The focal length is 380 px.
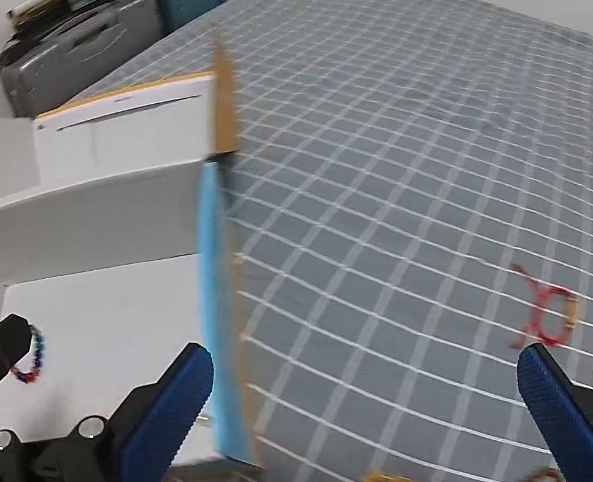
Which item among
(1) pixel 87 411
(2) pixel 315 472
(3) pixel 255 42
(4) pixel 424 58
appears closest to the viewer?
(2) pixel 315 472

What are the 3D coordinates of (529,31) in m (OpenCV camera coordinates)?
(0.580, -0.564, 0.740)

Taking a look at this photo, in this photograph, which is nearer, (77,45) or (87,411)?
(87,411)

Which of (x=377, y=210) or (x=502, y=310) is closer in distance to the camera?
(x=502, y=310)

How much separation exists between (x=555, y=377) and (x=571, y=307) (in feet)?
1.06

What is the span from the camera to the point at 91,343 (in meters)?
0.34

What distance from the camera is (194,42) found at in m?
0.81

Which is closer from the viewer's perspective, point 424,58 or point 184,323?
point 184,323

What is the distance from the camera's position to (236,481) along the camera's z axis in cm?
25.6

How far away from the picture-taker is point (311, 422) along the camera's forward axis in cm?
28.2

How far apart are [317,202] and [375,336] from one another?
180 mm

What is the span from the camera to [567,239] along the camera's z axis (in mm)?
378

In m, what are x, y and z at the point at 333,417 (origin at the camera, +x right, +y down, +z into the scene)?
(0.026, 0.143, 0.282)

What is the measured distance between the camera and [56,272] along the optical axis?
38.5 centimetres

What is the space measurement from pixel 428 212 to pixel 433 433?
0.25m

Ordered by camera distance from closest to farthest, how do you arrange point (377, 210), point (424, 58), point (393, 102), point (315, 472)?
point (315, 472) → point (377, 210) → point (393, 102) → point (424, 58)

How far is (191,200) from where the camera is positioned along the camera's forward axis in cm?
33.8

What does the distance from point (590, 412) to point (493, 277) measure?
323 millimetres

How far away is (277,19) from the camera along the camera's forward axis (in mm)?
853

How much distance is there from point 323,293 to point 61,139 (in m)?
0.47

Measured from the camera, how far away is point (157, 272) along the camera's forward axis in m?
0.39

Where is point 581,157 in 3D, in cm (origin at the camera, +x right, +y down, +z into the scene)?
(46.2, -14.4, 48.5)

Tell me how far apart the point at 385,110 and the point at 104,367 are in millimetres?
533
